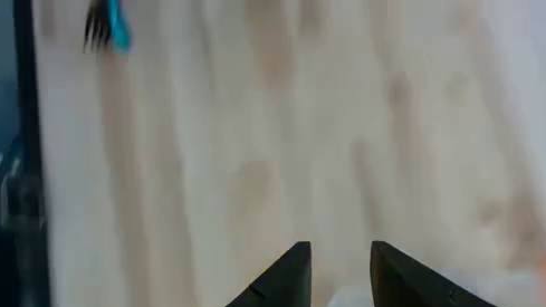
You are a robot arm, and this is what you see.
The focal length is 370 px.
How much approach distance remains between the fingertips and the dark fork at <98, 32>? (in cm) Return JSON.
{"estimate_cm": 33.7}

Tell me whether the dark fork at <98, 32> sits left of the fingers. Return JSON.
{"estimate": true}

